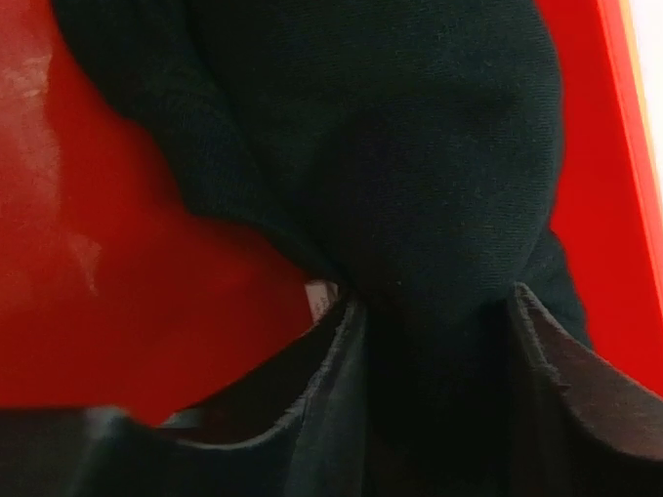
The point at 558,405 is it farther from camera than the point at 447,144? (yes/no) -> No
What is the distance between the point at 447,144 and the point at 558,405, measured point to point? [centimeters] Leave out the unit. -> 5.8
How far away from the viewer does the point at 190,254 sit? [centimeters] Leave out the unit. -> 15.4
